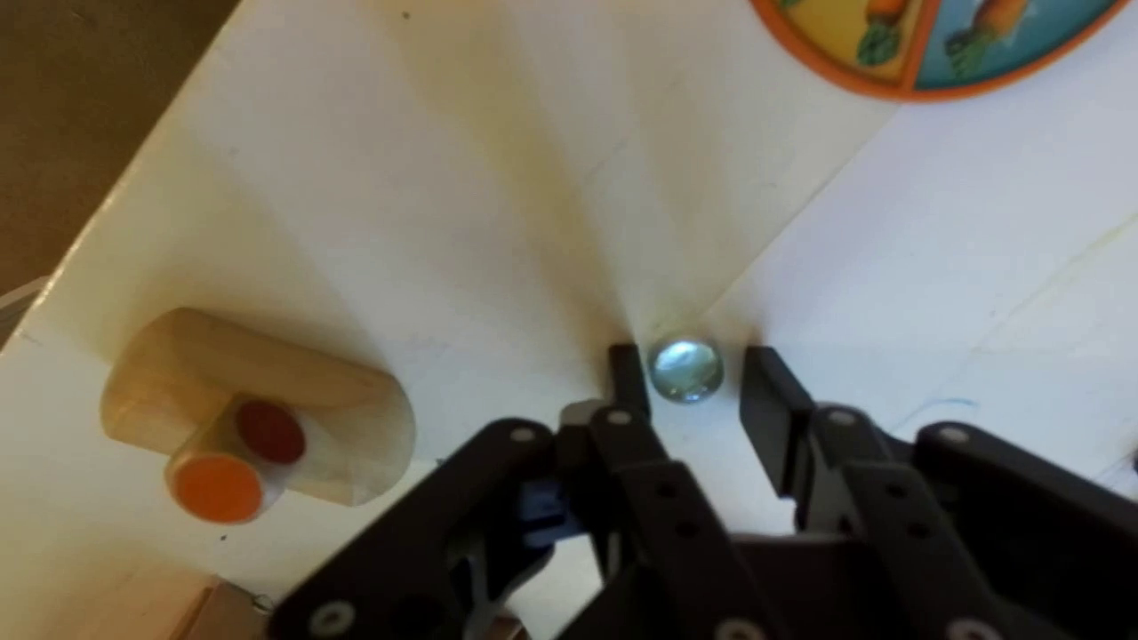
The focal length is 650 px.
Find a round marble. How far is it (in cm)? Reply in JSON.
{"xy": [687, 371], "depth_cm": 16.7}
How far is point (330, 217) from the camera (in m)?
0.149
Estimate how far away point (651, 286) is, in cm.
16.0
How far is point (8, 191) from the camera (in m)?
1.097
